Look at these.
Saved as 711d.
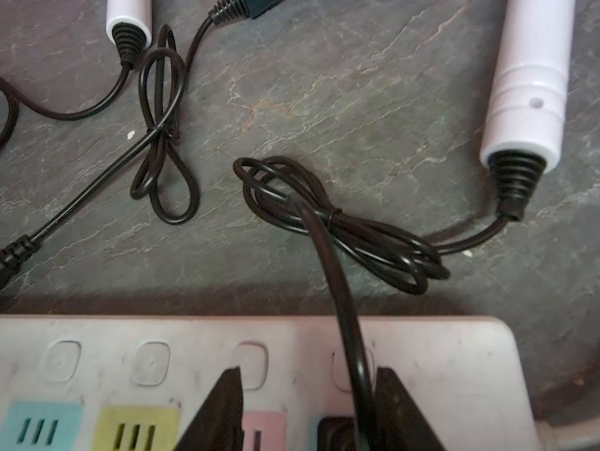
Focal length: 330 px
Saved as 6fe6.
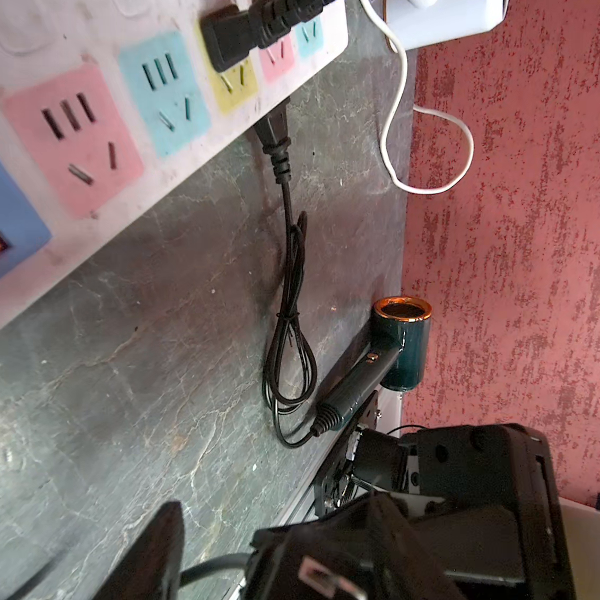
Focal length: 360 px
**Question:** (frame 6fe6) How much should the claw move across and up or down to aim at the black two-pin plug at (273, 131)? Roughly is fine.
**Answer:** 0 cm to the left; 8 cm up

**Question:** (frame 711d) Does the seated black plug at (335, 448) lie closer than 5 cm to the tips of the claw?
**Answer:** Yes

